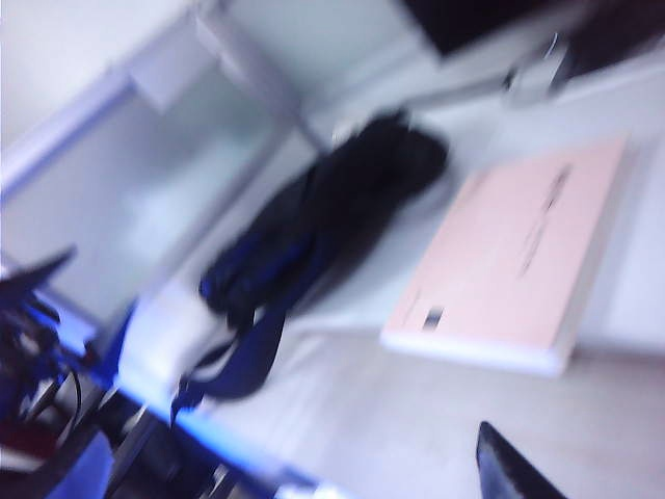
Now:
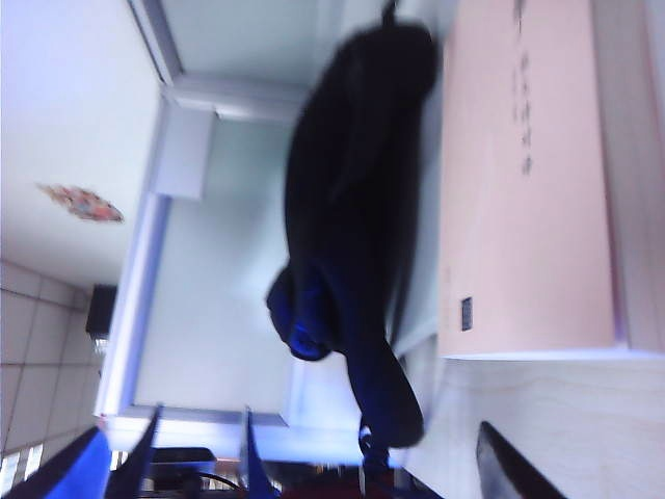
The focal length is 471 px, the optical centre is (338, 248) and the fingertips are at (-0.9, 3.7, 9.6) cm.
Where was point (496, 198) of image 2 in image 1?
[488, 275]
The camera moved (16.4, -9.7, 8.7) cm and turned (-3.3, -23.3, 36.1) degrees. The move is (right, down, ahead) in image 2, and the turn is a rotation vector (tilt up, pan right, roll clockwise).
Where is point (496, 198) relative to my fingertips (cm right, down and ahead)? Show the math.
Match in image 1: (488, 275)
Lens distortion: small
With the camera's turn undone = (488, 275) rotated by (3.3, 23.3, -36.1) degrees = (706, 66)
Disparity in x = 706 − 496 = 210 px
Pixels from centre = 706 − 338 = 368 px
Depth = (focal length × move right − pixels from centre × move ahead) ÷ disparity = (471 × 16.4 − 368 × 8.7) ÷ 210 = (7724.4 − 3201.6) ÷ 210 = 4522.8 ÷ 210 = 21.5 cm
Right of the camera = (x − centre x) × depth ÷ focal length = (496 − 338) × 21.5 ÷ 471 = 7.2 cm
Down from the camera = (y − centre y) × depth ÷ focal length = (198 − 248) × 21.5 ÷ 471 = -2.3 cm
From the fingertips = (right, down, depth) − fingertips = (7.2, -2.3, 21.5) − (-0.9, 3.7, 9.6) = (8.1, -6.0, 11.9) cm
Between the fingers? no
